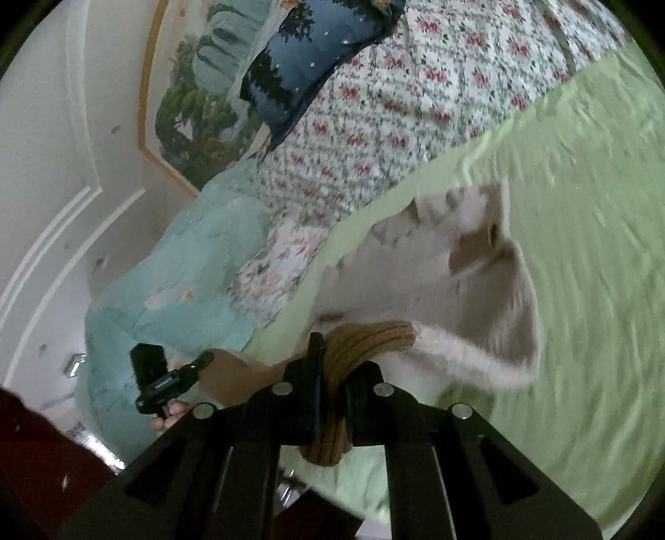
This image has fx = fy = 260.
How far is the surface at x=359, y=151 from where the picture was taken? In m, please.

0.645

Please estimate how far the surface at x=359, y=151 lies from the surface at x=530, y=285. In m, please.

0.585

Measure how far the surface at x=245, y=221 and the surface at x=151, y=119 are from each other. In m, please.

1.282

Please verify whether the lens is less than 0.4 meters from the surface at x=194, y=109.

no

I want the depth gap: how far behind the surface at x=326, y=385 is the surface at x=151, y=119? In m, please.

1.096

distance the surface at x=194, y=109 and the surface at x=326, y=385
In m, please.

1.510

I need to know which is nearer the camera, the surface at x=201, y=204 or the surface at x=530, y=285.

surface at x=530, y=285

